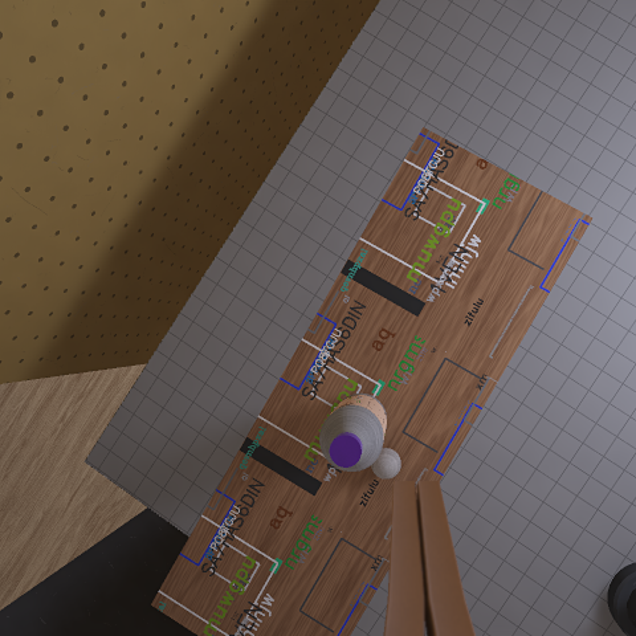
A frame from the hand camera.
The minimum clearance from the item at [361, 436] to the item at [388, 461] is 0.8 cm.
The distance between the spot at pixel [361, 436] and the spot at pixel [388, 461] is 12.2 cm.
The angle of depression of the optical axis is 80°.
